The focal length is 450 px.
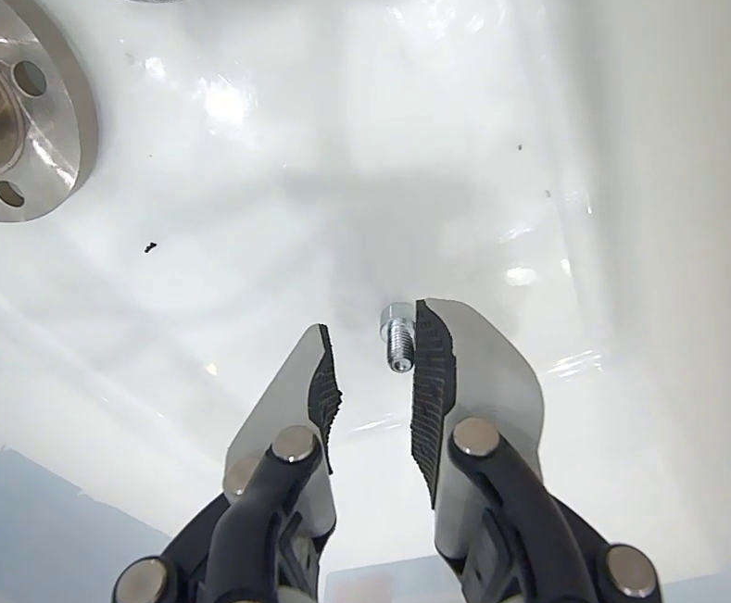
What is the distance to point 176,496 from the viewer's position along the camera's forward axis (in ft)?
0.72

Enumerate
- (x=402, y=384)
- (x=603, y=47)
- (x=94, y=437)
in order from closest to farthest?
1. (x=603, y=47)
2. (x=402, y=384)
3. (x=94, y=437)

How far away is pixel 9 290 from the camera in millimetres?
143

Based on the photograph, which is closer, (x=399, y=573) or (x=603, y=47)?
(x=603, y=47)

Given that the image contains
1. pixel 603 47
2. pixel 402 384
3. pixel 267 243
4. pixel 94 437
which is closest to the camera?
pixel 603 47

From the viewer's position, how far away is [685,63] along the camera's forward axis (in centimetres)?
9.0

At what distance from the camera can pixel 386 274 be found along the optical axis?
0.13 meters

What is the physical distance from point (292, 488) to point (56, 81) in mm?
95

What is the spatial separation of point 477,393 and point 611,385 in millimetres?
90

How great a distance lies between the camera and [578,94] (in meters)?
0.10

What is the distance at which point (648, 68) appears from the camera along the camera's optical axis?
9.2 cm

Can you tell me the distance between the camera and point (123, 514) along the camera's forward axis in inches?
9.19

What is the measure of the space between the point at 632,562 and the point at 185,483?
0.663ft

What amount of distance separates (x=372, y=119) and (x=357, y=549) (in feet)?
0.79

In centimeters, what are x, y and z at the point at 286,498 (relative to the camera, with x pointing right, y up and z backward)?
(-1.5, -3.5, -7.6)

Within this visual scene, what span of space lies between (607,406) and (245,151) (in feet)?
0.49

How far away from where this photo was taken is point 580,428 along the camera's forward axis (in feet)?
0.56

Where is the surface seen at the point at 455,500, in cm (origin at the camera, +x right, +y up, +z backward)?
(1.6, -3.8, -8.0)

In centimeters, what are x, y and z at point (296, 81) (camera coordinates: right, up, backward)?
(-1.6, 4.7, -10.2)

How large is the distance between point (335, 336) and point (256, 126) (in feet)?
0.22

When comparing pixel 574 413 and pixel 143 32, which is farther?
pixel 574 413

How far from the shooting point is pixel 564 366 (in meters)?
0.15

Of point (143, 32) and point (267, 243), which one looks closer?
point (143, 32)
